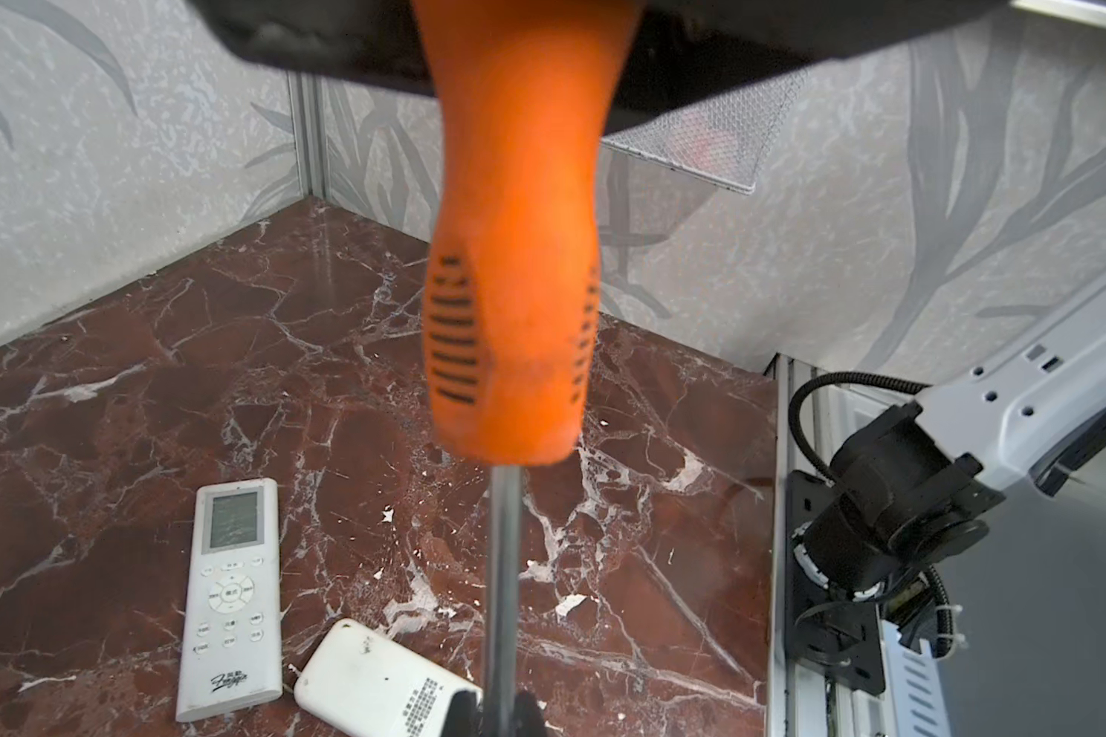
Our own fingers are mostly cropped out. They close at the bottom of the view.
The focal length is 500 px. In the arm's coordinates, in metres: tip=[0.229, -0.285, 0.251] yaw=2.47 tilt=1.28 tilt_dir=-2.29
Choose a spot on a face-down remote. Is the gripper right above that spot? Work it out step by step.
Face-down remote: at (386, 699)
Spot straight below the gripper: (497, 726)
Error right in the picture ≈ -0.032 m
Error up in the picture ≈ 0.086 m
Picture right, in the arm's axes = (cos(yaw), sin(yaw)) = (cos(2.47), sin(2.47)) = (-0.783, 0.622)
Picture up, in the arm's axes = (-sin(yaw), cos(yaw)) = (-0.622, -0.783)
Move = error right × picture right + error up × picture up = -0.032 × (-0.783, 0.622) + 0.086 × (-0.622, -0.783) = (-0.028, -0.087) m
New position = tip + move = (0.229, -0.285) + (-0.028, -0.087) = (0.201, -0.372) m
Distance to move = √((-0.028)² + (-0.087)²) = 0.091 m
Lined up (within 0.02 m)? 0.091 ≥ 0.02, so no
